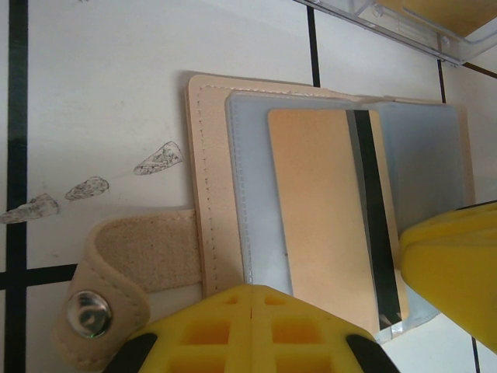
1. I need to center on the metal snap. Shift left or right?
left
